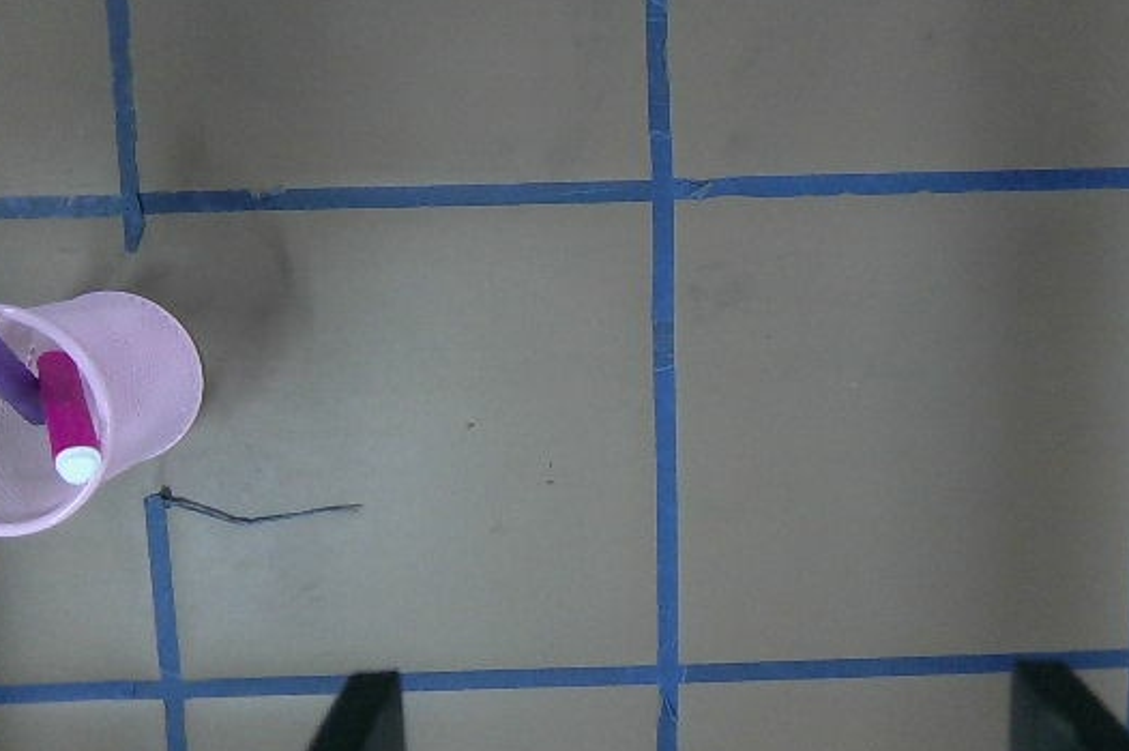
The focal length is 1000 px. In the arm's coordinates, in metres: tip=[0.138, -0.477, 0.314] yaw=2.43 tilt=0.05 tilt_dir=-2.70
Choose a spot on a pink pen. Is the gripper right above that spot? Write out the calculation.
Pink pen: at (76, 447)
Spot straight below the gripper: (641, 406)
Gap right in the image ≈ -0.220 m
Gap up in the image ≈ 0.002 m
Image right, in the arm's axes = (cos(yaw), sin(yaw)) = (cos(2.43), sin(2.43)) = (-0.757, 0.653)
Image up, in the arm's axes = (-sin(yaw), cos(yaw)) = (-0.653, -0.757)
Move = gap right × image right + gap up × image up = -0.220 × (-0.757, 0.653) + 0.002 × (-0.653, -0.757) = (0.165, -0.145) m
Goal = tip + move = (0.138, -0.477) + (0.165, -0.145) = (0.303, -0.622) m
Length of the move = √(0.165² + (-0.145)²) = 0.220 m
Lined up (within 0.02 m)? 0.220 ≥ 0.02, so no
